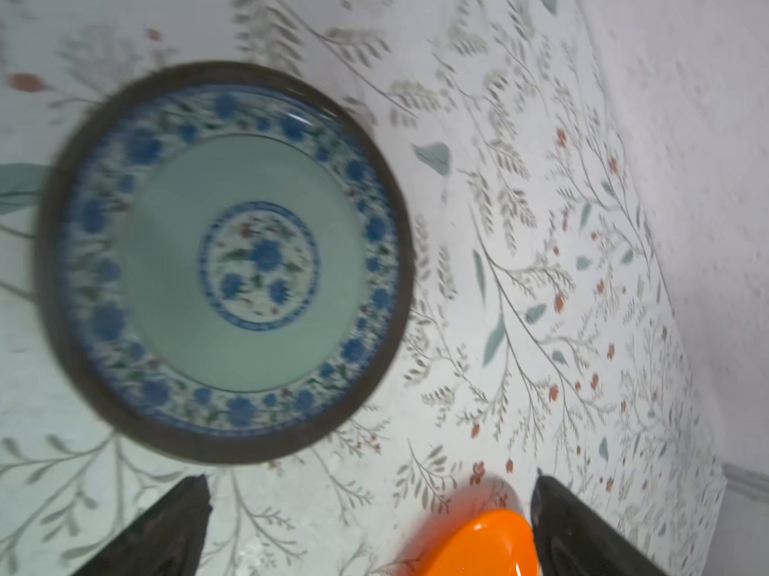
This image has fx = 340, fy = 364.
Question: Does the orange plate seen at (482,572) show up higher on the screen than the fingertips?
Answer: no

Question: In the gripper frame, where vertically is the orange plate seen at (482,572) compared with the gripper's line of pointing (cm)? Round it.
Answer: down: 20

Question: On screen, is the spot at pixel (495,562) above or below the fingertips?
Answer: below

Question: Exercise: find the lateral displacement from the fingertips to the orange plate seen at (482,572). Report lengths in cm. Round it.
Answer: right: 9

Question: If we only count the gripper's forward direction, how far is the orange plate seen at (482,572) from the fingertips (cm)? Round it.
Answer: 8

